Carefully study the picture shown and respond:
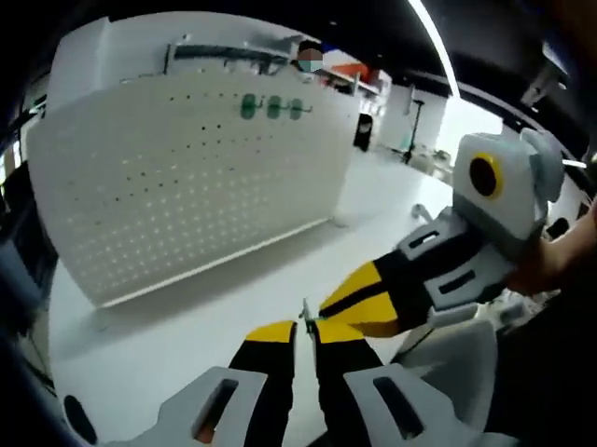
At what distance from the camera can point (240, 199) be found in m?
0.366

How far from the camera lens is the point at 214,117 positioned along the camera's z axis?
9.74 inches

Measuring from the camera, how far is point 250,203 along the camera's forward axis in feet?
1.275

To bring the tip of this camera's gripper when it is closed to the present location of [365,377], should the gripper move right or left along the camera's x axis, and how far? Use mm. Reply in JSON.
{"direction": "right", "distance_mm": 23}

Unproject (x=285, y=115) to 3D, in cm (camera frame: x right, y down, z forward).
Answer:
(-2.9, -21.2, 32.9)

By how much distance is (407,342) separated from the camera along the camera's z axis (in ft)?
0.963

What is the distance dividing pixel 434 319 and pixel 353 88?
12.848 ft

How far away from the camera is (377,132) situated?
416.7 cm

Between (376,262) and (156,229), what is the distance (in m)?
0.330

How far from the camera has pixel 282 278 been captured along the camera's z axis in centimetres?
40.1

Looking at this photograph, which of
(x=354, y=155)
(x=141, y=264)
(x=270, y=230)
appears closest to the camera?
(x=141, y=264)

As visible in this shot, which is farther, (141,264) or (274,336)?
(141,264)

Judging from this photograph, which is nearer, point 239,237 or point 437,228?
point 437,228

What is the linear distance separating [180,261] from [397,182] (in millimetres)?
1205

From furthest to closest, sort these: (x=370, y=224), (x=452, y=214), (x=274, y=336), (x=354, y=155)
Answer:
(x=354, y=155), (x=370, y=224), (x=452, y=214), (x=274, y=336)

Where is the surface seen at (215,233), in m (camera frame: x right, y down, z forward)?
(-0.170, 0.011, 0.364)

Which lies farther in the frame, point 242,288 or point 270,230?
point 270,230

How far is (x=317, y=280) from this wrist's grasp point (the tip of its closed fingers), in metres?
0.295

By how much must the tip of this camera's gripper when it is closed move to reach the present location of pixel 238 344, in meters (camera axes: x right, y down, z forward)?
(-0.099, 0.138, 0.145)

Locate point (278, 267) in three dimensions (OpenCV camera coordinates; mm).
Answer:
(-50, 87, 426)

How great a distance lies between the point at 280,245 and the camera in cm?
48.7

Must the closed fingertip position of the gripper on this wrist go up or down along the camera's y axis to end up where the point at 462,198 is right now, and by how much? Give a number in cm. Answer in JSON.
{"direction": "up", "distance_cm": 7.0}

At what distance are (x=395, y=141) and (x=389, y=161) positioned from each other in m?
3.435

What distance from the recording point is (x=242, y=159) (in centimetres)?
32.5

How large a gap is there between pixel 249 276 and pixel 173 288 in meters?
0.168

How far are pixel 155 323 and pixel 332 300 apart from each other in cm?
33.7

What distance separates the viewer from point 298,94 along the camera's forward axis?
1.045 feet
